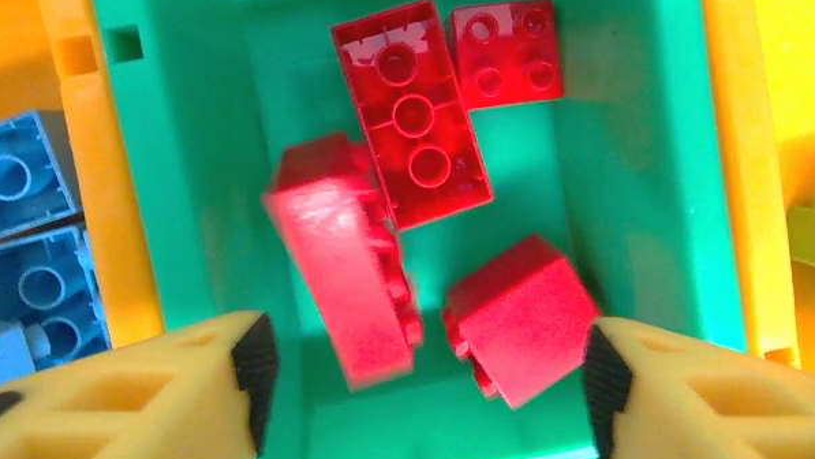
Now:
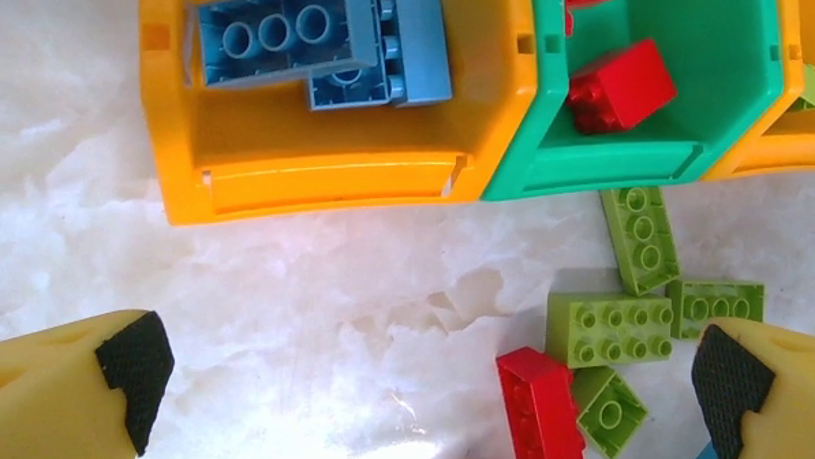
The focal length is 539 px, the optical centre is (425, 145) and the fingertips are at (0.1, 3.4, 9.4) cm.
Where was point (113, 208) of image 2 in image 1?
out of view
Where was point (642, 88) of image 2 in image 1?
[538, 333]
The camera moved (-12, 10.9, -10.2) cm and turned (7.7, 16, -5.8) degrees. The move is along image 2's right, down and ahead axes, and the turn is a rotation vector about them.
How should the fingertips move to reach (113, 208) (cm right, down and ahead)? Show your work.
Match in image 1: out of view, so can't triangulate
Depth by eye ≈ 20.5 cm
Right of the camera = (x − centre x) × depth ÷ focal length = (113 − 425) × 20.5 ÷ 539 = -11.9 cm
Down from the camera = (y − centre y) × depth ÷ focal length = (208 − 145) × 20.5 ÷ 539 = 2.4 cm
Offset = (right, down, depth) − fingertips = (-11.9, 2.4, 20.5) − (0.1, 3.4, 9.4) = (-12.0, -1.0, 11.1) cm
If I closed now, would that point be between the fingertips? no
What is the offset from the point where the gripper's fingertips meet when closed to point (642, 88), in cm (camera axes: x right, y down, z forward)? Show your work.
Match in image 1: (538, 333)
Lens distortion: small
Corrected for the turn = (538, 333) rotated by (-7.7, -16, 5.8) degrees = (364, 419)
Disparity in y = 419 − 88 = 331 px
Pixels from centre = 419 − 145 = 274 px
Depth = (focal length × move down − pixels from centre × move ahead) ÷ disparity = (539 × 10.9 − 274 × (-10.2)) ÷ 331 = (5875.1 − (-2794.8)) ÷ 331 = 8669.9 ÷ 331 = 26.2 cm
Right of the camera = (x − centre x) × depth ÷ focal length = (642 − 425) × 26.2 ÷ 539 = 10.5 cm
Down from the camera = (y − centre y) × depth ÷ focal length = (88 − 145) × 26.2 ÷ 539 = -2.8 cm
Offset = (right, down, depth) − fingertips = (10.5, -2.8, 26.2) − (0.1, 3.4, 9.4) = (10.4, -6.2, 16.8) cm
If I closed now, would that point be between the fingertips? no
